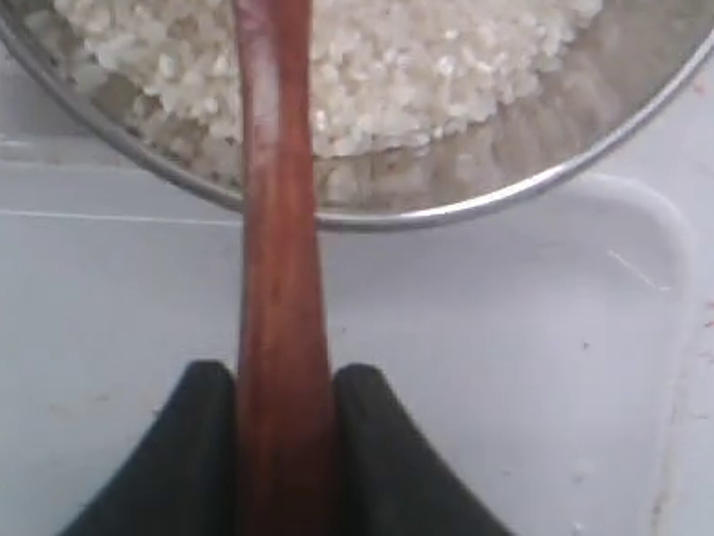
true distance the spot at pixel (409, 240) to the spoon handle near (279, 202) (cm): 12
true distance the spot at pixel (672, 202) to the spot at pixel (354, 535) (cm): 17
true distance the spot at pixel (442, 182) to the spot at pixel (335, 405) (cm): 6
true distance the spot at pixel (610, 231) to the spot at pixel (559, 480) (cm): 7
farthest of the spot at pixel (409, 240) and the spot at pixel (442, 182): spot at pixel (409, 240)
